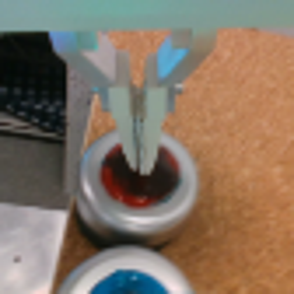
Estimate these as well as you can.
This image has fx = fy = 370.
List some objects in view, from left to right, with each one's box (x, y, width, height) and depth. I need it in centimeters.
black keyboard: [0, 49, 66, 87], 176.5 cm
silver metal container: [60, 245, 136, 49], 16.3 cm
silver metal container: [77, 133, 123, 112], 18.4 cm

